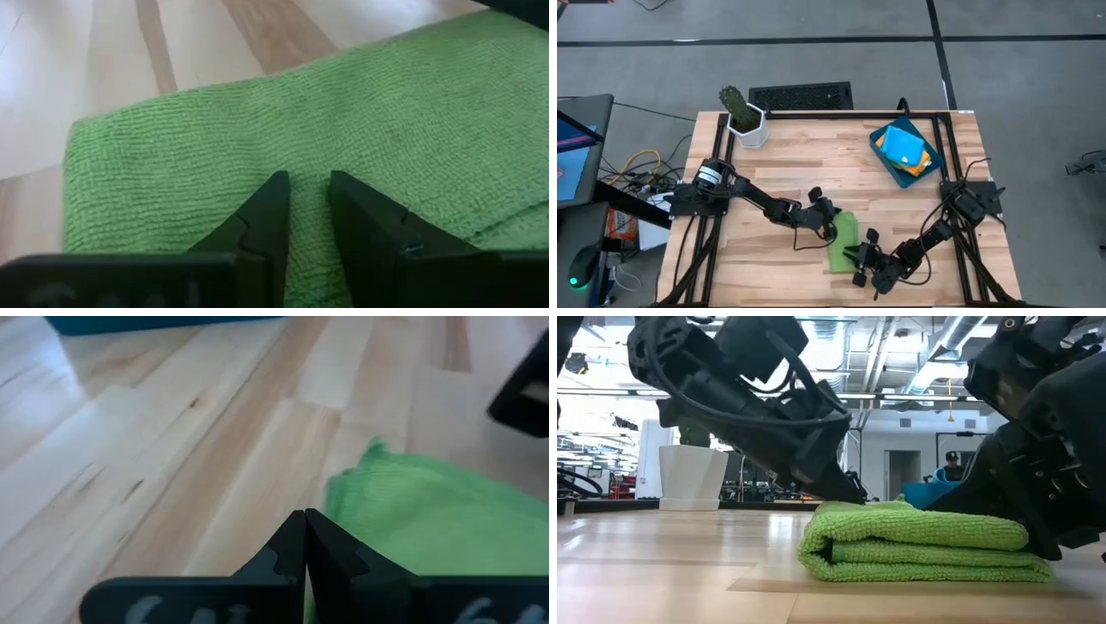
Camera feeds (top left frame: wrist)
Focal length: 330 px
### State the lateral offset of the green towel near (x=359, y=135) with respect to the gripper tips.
About 1.8 cm to the right.

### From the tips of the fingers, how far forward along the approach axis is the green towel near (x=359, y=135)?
Still 1.1 cm.

